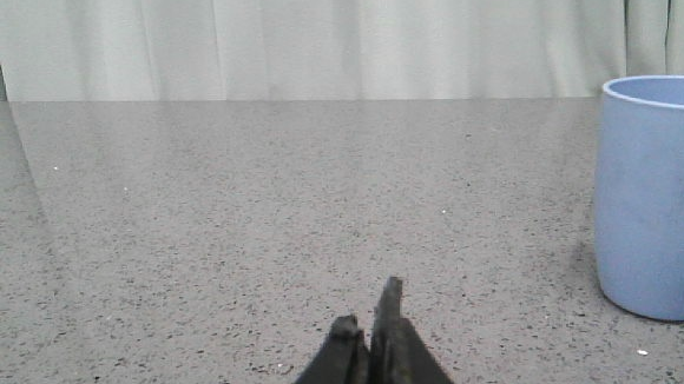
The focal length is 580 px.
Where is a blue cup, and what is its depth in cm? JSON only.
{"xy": [672, 196], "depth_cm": 24.7}
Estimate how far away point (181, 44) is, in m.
0.739
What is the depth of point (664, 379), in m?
0.241
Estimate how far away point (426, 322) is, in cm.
28.2
